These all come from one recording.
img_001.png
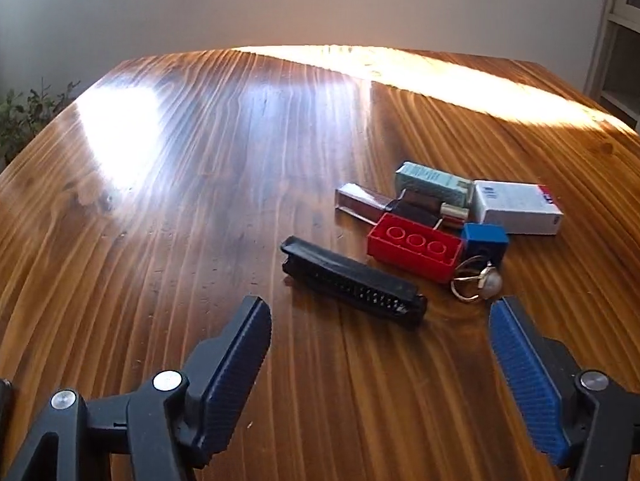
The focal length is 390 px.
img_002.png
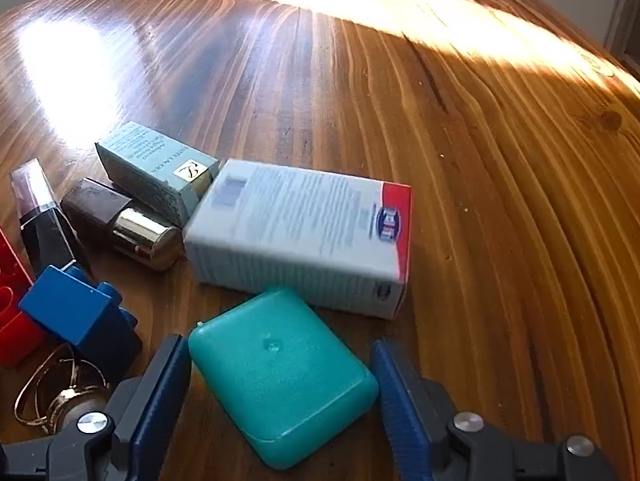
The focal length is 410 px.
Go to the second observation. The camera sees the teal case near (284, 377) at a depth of 105 mm.
